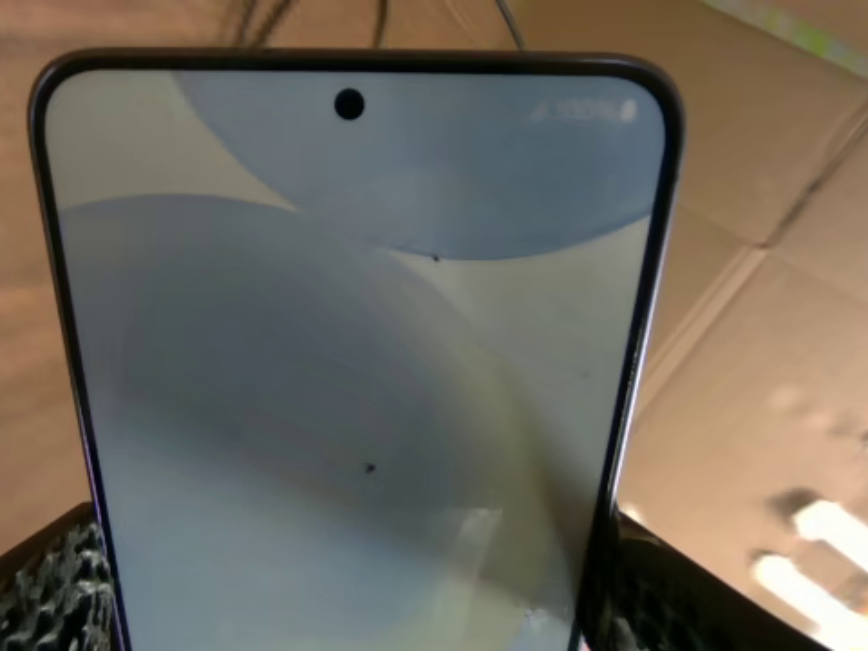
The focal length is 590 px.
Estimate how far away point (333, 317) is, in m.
0.073
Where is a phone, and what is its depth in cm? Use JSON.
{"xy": [355, 226], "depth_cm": 6.8}
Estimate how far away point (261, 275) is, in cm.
7.2
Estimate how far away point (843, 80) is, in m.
0.692
